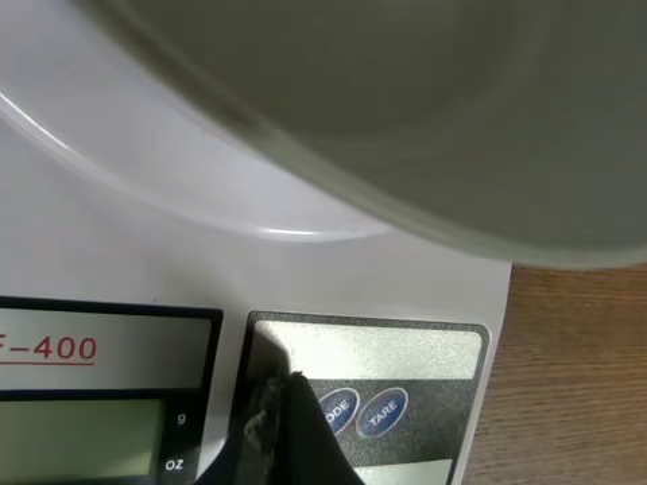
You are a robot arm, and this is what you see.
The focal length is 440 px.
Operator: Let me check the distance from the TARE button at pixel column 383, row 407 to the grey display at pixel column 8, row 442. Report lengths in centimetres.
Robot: about 8.1cm
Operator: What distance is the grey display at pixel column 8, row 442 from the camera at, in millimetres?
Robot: about 80mm
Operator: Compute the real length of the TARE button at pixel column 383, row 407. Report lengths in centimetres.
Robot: about 1.6cm
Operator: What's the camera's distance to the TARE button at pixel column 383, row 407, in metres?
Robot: about 0.110m
